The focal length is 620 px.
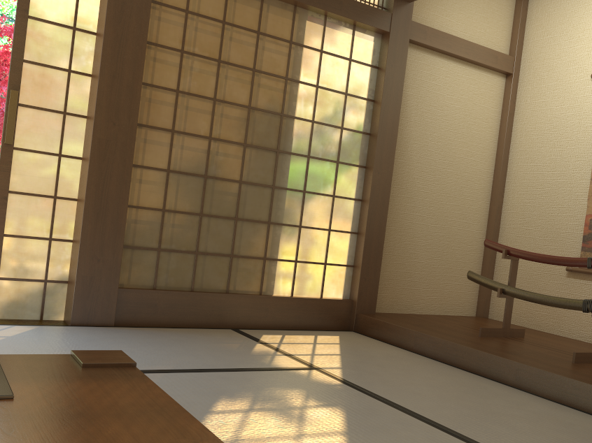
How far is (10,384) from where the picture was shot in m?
1.23

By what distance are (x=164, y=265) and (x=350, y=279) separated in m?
1.47

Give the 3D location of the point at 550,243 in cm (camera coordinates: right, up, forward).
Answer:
(200, -17, 494)

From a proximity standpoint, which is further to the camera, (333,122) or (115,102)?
(333,122)

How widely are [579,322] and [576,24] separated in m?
2.32

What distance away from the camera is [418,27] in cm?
476

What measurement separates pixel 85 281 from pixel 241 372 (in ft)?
3.94

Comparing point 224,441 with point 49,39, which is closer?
point 224,441

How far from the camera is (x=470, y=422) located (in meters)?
2.58

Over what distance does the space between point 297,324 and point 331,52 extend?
6.42ft

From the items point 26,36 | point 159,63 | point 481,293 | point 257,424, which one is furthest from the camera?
point 481,293

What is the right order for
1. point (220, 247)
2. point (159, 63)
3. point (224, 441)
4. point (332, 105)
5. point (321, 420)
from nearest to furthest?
point (224, 441) → point (321, 420) → point (159, 63) → point (220, 247) → point (332, 105)

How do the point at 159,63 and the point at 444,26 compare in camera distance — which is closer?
the point at 159,63

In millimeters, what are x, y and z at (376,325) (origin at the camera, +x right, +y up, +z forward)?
(574, -744, 4413)

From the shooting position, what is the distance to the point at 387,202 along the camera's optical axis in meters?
4.70

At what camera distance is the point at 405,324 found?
4332 mm

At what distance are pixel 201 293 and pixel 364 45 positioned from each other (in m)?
2.18

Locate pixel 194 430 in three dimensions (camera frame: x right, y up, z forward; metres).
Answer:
(-0.18, -0.38, 1.11)

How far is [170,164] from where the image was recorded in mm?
3876

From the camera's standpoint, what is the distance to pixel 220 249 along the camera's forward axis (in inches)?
161

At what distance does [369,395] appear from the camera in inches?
111

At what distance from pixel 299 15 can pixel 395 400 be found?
2.74 meters

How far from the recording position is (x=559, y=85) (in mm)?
5029
